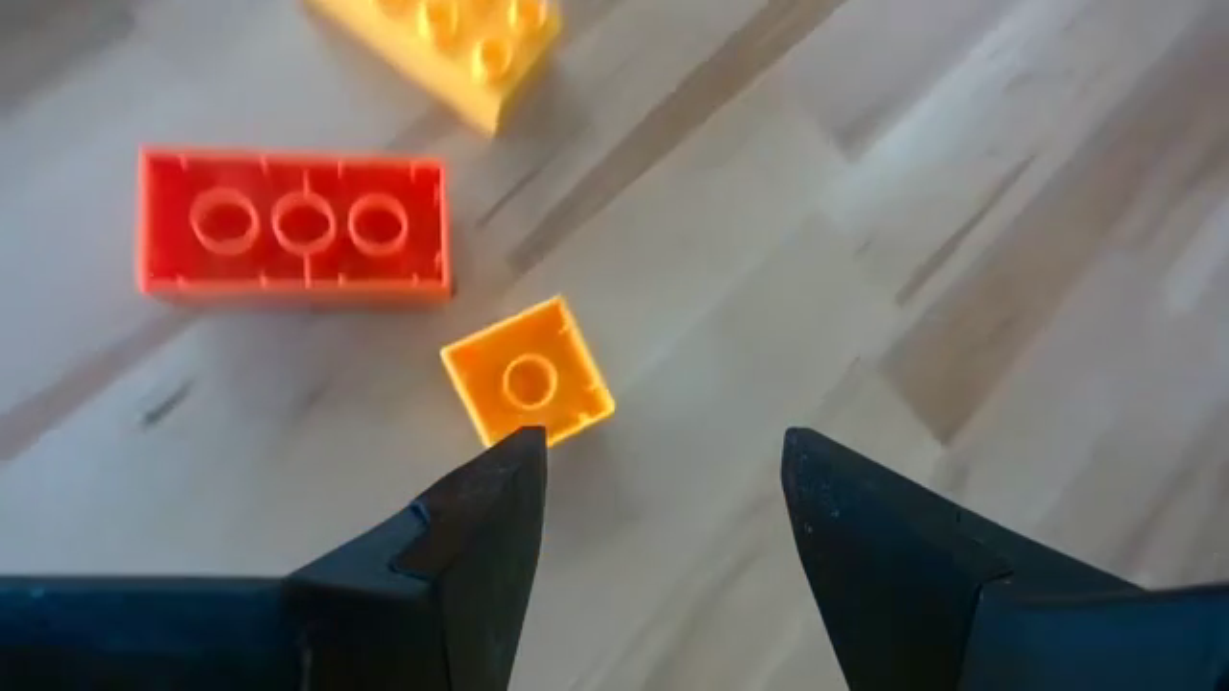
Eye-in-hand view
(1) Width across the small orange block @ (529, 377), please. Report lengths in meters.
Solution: I'd say 0.033 m.
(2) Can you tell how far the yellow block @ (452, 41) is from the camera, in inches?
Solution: Maybe 6.3 in.
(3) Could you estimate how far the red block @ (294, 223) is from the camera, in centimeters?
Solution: Its depth is about 14.4 cm.
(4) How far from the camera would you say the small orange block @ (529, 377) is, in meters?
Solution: Maybe 0.154 m.
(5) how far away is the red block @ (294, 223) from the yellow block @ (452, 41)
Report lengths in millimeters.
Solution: It comes to 62 mm.
